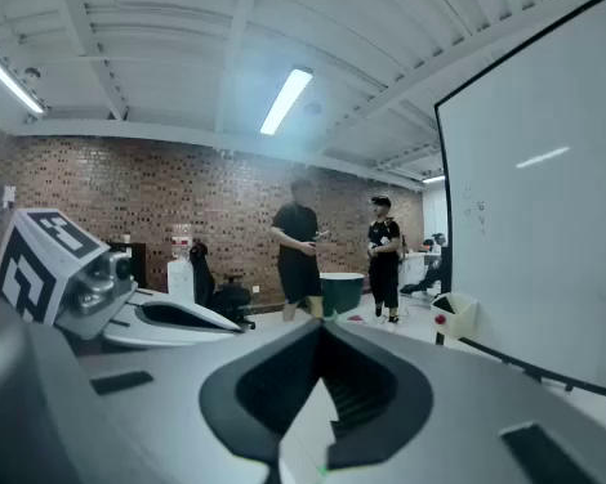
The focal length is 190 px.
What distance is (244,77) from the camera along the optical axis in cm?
172.4

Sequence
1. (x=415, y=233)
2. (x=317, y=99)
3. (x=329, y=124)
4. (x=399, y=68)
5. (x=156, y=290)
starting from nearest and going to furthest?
1. (x=399, y=68)
2. (x=317, y=99)
3. (x=156, y=290)
4. (x=329, y=124)
5. (x=415, y=233)

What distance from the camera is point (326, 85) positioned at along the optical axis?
6.097 ft

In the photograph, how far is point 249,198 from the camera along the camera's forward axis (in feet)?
9.530

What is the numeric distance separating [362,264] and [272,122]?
3.085 metres

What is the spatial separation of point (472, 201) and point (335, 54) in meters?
1.976

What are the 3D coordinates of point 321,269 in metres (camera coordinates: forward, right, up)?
(3.464, 0.329, -0.500)

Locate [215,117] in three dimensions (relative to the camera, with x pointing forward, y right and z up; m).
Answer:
(2.428, -1.331, 1.788)

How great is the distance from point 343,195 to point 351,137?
3.638ft

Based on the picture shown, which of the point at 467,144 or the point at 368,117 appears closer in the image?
the point at 467,144

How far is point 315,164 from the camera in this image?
3336 mm

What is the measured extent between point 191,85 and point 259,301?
10.193 ft

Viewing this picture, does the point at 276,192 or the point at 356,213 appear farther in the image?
the point at 356,213

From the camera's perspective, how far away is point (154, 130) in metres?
2.231

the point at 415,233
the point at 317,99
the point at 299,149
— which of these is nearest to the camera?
the point at 317,99

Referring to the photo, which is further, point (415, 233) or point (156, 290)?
point (415, 233)

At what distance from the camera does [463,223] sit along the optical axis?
0.519 metres

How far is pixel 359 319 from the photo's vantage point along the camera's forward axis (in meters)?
2.652

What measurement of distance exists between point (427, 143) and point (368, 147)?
112.9 centimetres

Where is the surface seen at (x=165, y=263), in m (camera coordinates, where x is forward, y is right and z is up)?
(2.450, -1.896, -0.326)

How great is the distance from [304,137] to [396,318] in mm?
3209

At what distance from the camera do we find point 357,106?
86.35 inches

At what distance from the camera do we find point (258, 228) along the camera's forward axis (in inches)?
117.06
